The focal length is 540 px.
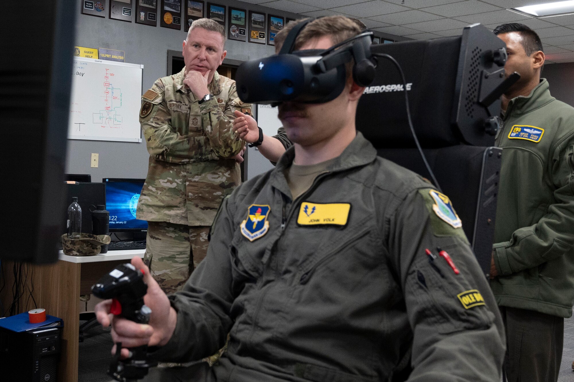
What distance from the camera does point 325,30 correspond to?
1.10 m

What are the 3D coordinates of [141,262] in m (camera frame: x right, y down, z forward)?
(-0.25, 0.12, 0.92)

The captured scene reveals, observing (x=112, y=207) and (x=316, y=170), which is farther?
(x=112, y=207)

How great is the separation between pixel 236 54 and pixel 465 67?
176 inches

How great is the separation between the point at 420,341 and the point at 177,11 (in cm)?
462

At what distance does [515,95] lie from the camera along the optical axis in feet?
5.86

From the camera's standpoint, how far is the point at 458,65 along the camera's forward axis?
1.17m

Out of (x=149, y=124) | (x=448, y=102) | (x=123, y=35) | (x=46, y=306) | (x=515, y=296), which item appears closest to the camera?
(x=448, y=102)

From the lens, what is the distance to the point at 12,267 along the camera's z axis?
2.89 m

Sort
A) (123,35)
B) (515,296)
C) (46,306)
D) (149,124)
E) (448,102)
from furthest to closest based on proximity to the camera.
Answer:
1. (123,35)
2. (46,306)
3. (149,124)
4. (515,296)
5. (448,102)

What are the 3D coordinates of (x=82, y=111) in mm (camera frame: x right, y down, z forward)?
(-1670, -650, 4434)

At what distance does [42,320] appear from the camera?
101 inches

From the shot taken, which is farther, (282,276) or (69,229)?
(69,229)

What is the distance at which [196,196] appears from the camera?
7.31 feet

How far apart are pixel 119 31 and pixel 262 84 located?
13.3ft

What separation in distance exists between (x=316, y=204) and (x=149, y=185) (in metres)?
1.35

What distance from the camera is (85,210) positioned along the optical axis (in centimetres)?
288

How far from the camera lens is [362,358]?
3.21ft

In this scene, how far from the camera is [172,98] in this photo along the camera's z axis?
2.29 metres

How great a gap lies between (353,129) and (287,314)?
41cm

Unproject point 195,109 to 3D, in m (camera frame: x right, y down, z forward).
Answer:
(-0.38, -0.33, 2.22)

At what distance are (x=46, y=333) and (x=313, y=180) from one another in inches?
74.9
